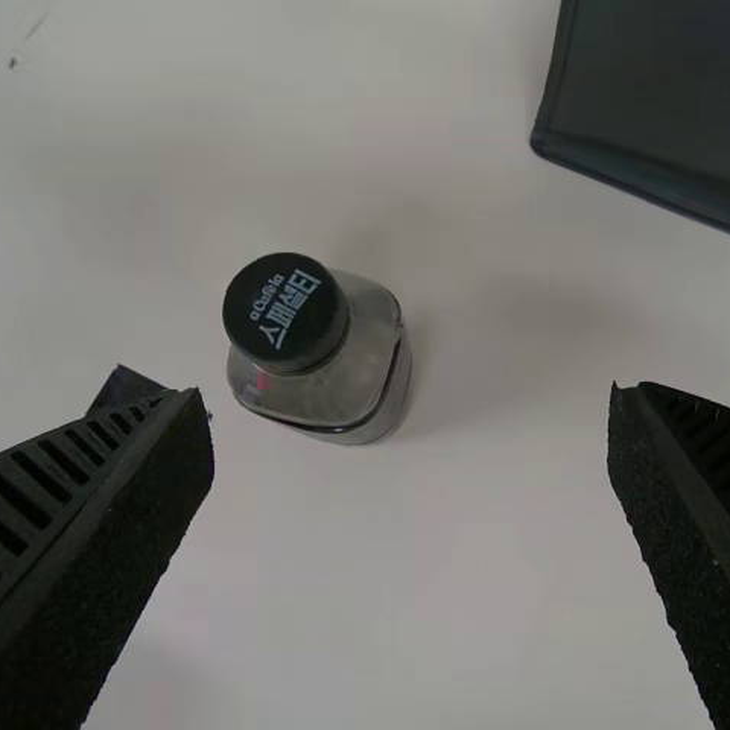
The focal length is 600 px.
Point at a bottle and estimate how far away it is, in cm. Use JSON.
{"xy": [318, 353], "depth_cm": 19.7}
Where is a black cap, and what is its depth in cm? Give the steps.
Position in the image: (285, 311)
Edges: (242, 269), (329, 357)
Size in pixels = √((329 - 242)² + (357 - 269)²) = 124 px
Actual size ≈ 4.1 cm
Distance = focal length × actual size / size in pixels = 600 × 4.1 / 124 = 19.8 cm
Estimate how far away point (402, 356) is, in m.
0.267
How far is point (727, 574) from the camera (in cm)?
6.9
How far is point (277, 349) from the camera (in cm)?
19.2
